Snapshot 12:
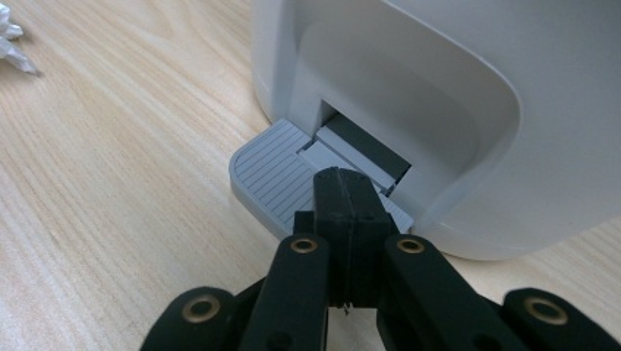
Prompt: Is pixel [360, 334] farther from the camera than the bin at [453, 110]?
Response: Yes

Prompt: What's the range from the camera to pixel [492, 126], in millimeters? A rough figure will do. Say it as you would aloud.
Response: Seventy-seven millimetres

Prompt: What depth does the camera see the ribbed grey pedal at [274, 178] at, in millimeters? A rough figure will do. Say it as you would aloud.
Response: One hundred twenty millimetres

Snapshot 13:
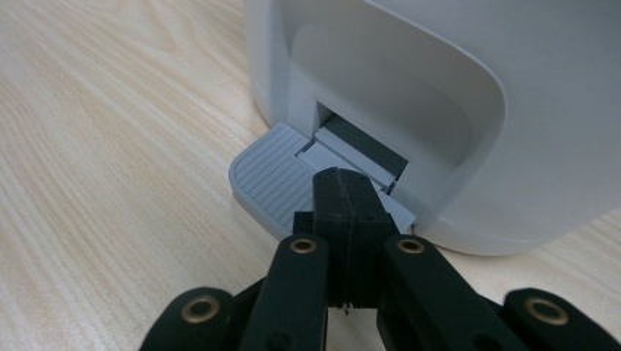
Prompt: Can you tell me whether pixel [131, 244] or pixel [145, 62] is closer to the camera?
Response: Pixel [131, 244]

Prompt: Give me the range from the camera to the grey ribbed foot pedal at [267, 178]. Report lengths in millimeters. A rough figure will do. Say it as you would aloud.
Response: One hundred twenty-three millimetres

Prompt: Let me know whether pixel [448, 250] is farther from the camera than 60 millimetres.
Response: Yes

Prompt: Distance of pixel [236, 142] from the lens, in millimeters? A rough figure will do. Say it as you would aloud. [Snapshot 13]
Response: One hundred forty-seven millimetres

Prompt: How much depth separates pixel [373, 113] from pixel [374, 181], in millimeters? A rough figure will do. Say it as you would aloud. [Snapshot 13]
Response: Twenty-six millimetres

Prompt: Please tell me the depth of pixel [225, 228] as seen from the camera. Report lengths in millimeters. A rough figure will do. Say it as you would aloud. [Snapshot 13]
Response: One hundred twenty millimetres

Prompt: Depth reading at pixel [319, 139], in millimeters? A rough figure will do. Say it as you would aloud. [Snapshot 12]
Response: One hundred thirty-four millimetres

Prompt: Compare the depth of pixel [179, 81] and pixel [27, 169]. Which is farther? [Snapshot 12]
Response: Pixel [179, 81]

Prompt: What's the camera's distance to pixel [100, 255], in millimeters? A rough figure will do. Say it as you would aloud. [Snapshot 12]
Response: One hundred four millimetres

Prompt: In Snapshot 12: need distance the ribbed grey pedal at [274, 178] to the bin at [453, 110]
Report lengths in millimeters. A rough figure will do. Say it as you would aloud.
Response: Sixty-six millimetres

